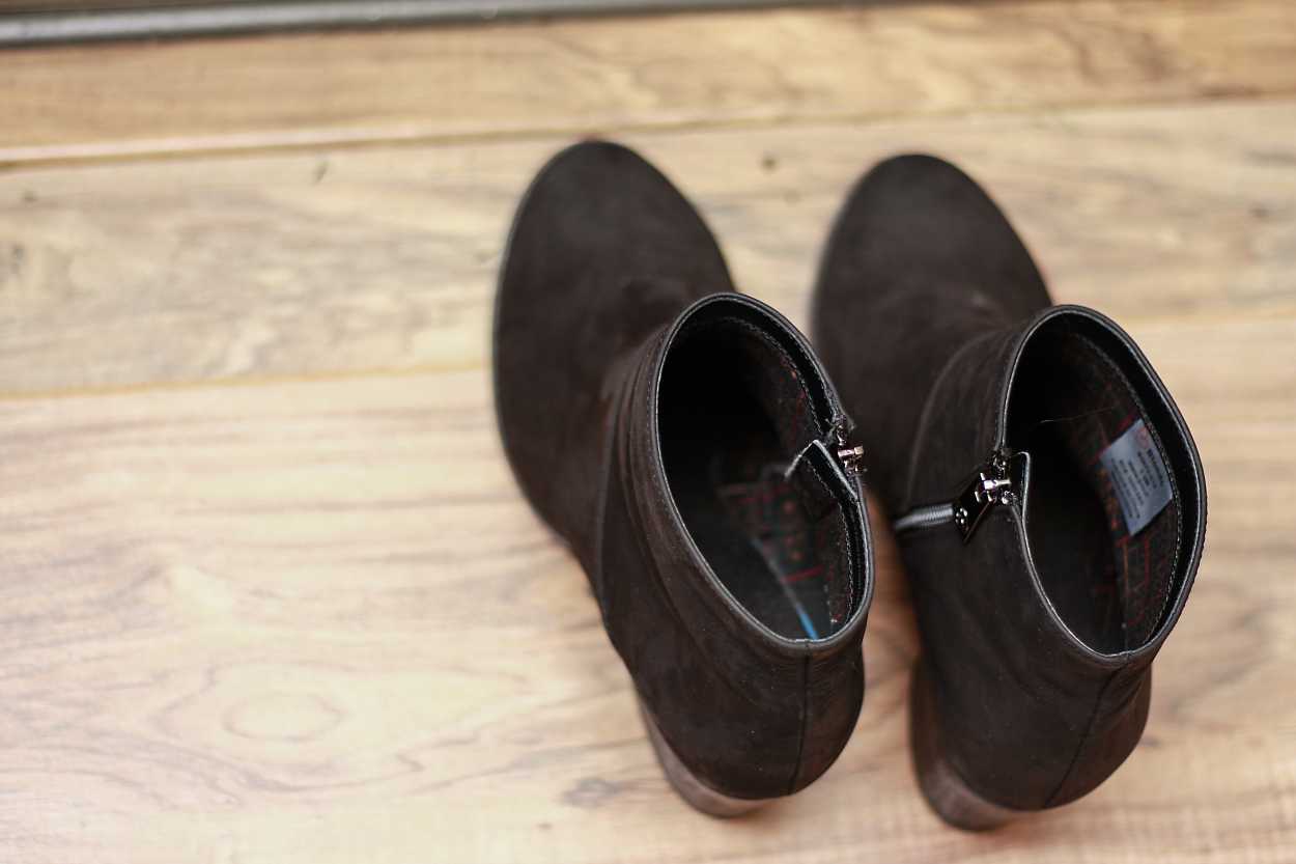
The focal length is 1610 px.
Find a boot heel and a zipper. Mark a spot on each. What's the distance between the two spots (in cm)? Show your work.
Boot heel: pixel (941, 770), depth ≈ 54.2 cm
Zipper: pixel (974, 497), depth ≈ 50.2 cm
Gap in the image plane ≈ 9.3 cm
Depth gap = 54.2 − 50.2 = 4.0 cm
Straight-line distance = √(gap in the image plane² + depth gap²) = √(9.3² + 4.0²) = 10.1 cm
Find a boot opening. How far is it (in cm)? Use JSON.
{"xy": [747, 470], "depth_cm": 55.9}
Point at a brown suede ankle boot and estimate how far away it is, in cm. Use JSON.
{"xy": [1006, 493], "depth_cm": 48.6}
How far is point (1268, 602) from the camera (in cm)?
58.9
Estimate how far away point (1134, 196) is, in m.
0.644
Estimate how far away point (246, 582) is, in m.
0.563
